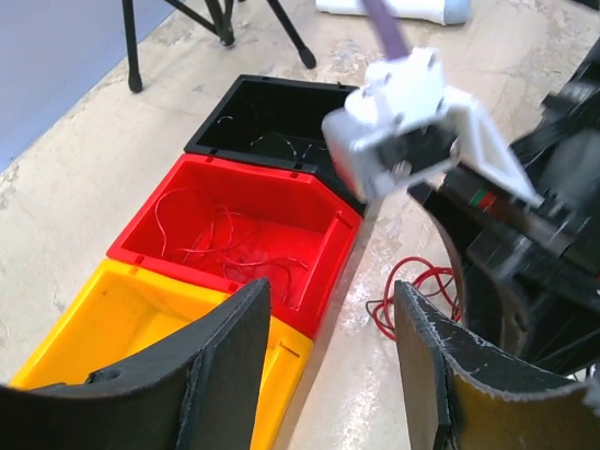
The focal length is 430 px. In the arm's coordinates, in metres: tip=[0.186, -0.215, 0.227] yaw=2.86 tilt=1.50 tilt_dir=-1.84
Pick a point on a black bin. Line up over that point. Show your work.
Black bin: pixel (265, 123)
Spot straight below the gripper: (387, 425)
Gap right in the image ≈ -0.123 m
Gap up in the image ≈ 0.322 m
Image right, in the arm's axes = (cos(yaw), sin(yaw)) = (cos(2.86), sin(2.86)) = (-0.961, 0.278)
Image up, in the arm's axes = (-sin(yaw), cos(yaw)) = (-0.278, -0.961)
Move = gap right × image right + gap up × image up = -0.123 × (-0.961, 0.278) + 0.322 × (-0.278, -0.961) = (0.029, -0.344) m
Target = tip + move = (0.186, -0.215) + (0.029, -0.344) = (0.215, -0.559) m
Distance to move = √(0.029² + (-0.344)²) = 0.345 m
Lined up before moving (within 0.02 m)? 0.345 ≥ 0.02, so no
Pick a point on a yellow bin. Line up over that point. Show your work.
Yellow bin: pixel (129, 307)
Spot straight below the gripper: (387, 425)
Gap right in the image ≈ -0.215 m
Gap up in the image ≈ 0.093 m
Image right, in the arm's axes = (cos(yaw), sin(yaw)) = (cos(2.86), sin(2.86)) = (-0.961, 0.278)
Image up, in the arm's axes = (-sin(yaw), cos(yaw)) = (-0.278, -0.961)
Move = gap right × image right + gap up × image up = -0.215 × (-0.961, 0.278) + 0.093 × (-0.278, -0.961) = (0.181, -0.149) m
Target = tip + move = (0.186, -0.215) + (0.181, -0.149) = (0.367, -0.364) m
Distance to move = √(0.181² + (-0.149)²) = 0.234 m
Lined up before moving (within 0.02 m)? 0.234 ≥ 0.02, so no
